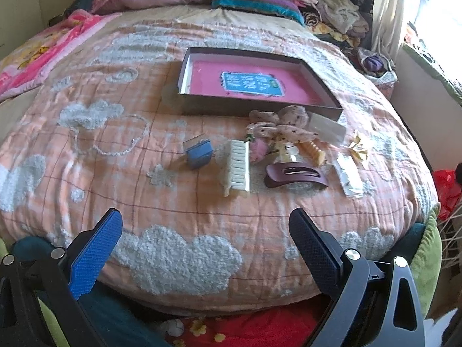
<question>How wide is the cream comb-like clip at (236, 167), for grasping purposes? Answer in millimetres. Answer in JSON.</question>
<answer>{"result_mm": 27}</answer>
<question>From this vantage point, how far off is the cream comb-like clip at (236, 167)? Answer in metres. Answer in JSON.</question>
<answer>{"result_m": 0.232}</answer>
